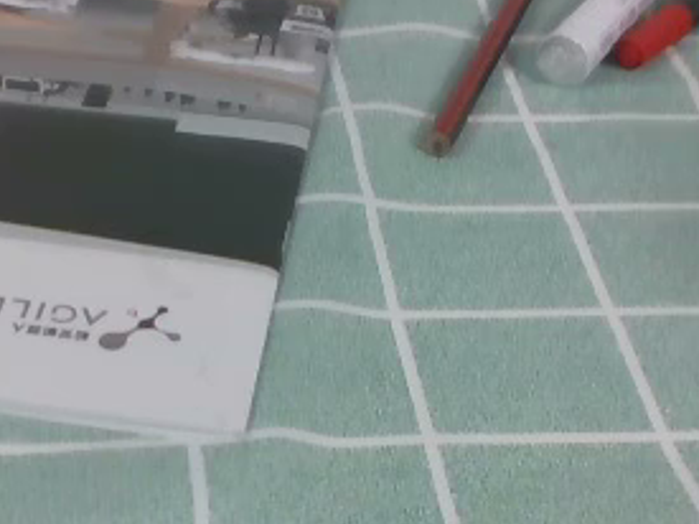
Looking at this photo, what's the depth of the spot at pixel column 95, row 100?
Answer:
Roughly 391 millimeters.
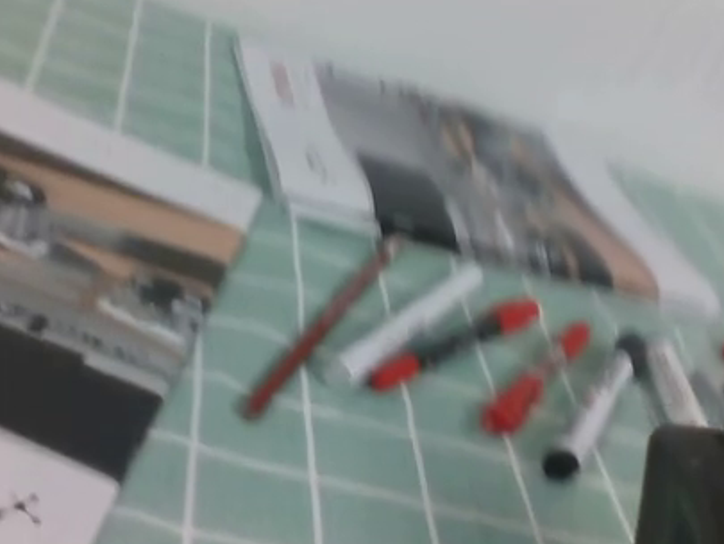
Looking at this photo, what's the depth of the spot at pixel column 322, row 219?
Answer:
Roughly 569 millimeters.
